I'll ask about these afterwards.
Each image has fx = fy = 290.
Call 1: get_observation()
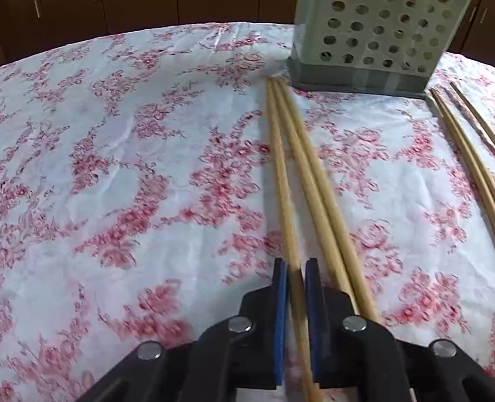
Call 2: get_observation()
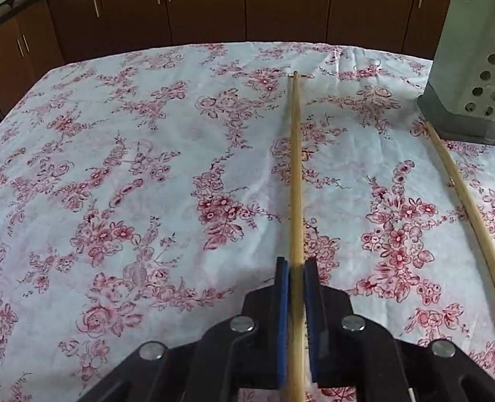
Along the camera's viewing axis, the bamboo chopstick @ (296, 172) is 0.163 meters out.
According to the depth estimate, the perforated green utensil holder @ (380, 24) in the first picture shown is 0.168 meters from the camera.
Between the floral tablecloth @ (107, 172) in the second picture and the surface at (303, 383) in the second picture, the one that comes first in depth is the surface at (303, 383) in the second picture.
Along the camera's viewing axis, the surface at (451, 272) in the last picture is 0.117 meters out.
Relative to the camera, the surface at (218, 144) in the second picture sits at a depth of 0.187 meters.
